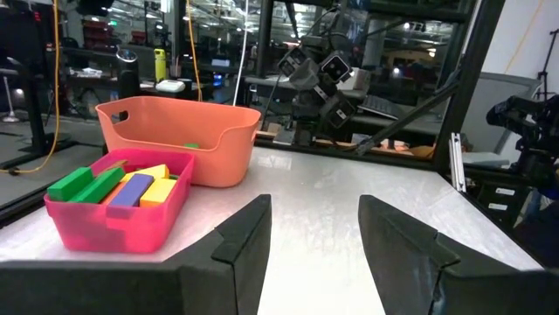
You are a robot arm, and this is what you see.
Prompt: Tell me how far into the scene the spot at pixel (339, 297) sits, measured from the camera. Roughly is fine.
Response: 1 ft.

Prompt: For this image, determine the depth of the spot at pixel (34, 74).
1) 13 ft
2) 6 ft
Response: 2

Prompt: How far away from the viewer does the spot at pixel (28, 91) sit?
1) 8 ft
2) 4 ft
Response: 1

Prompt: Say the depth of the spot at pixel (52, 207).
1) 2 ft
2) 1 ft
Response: 2

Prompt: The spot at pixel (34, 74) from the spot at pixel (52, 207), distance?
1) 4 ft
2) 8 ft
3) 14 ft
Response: 2

